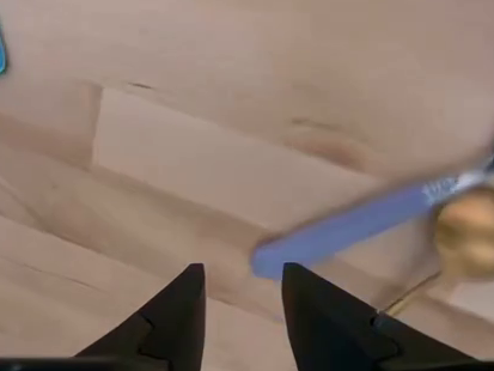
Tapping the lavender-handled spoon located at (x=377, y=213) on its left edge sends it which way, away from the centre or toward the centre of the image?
Away from the centre.
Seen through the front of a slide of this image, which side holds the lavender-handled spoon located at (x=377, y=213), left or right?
Right.
